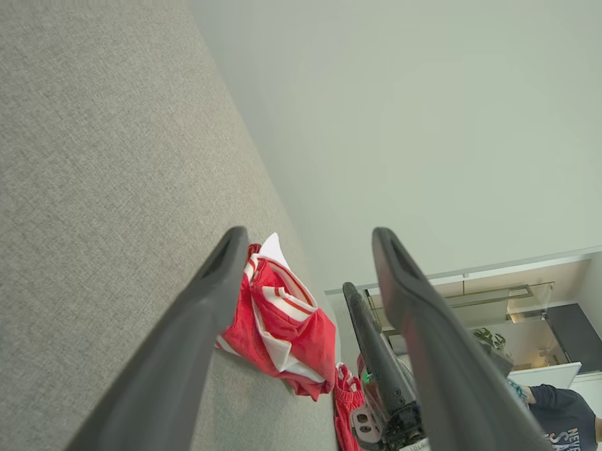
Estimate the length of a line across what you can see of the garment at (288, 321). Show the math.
Real size: about 8.2 cm
Edge pixels: (261, 369), (307, 289)
Size in pixels = sqrt((307 - 261)^2 + (369 - 289)^2) = 92 px
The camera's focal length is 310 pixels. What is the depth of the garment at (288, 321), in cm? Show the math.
Depth = focal length * real size / size in pixels = 310 * 8.2 / 92 = 27.6 cm
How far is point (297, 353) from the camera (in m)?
0.29
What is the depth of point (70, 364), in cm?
15.2
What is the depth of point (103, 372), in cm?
16.6
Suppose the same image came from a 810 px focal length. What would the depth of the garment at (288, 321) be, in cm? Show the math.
Depth = focal length * real size / size in pixels = 810 * 8.2 / 92 = 72.2 cm
